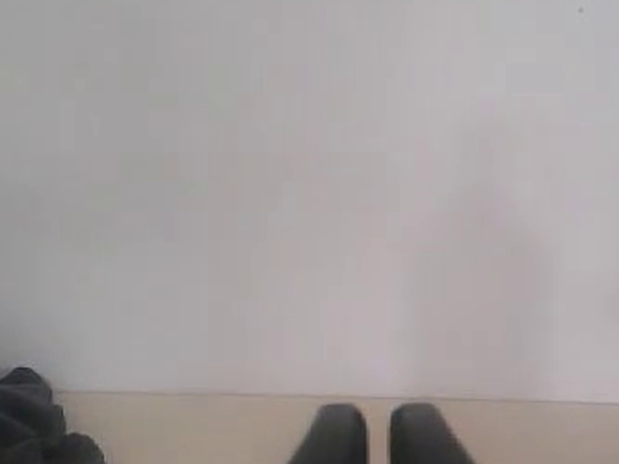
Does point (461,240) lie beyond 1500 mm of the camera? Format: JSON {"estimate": false}
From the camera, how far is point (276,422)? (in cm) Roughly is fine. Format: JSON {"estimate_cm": 68}
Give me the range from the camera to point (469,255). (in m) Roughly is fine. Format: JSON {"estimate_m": 0.67}
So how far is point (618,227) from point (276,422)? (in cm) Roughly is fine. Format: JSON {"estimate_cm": 29}
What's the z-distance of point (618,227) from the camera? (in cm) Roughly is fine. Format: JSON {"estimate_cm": 64}
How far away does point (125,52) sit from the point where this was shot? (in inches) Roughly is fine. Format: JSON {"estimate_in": 26}
